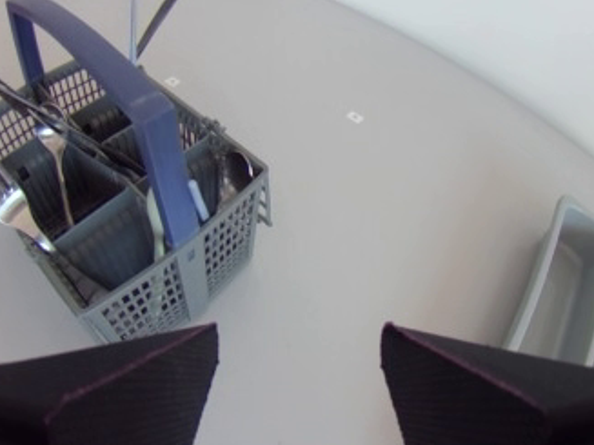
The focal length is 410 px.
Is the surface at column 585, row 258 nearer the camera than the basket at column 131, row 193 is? No
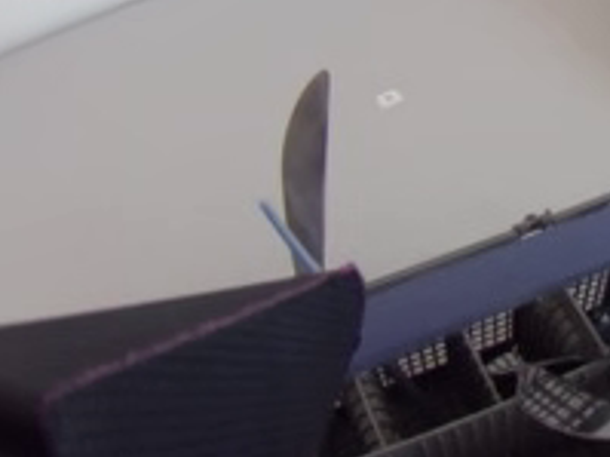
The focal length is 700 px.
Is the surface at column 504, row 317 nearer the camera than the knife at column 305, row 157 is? No
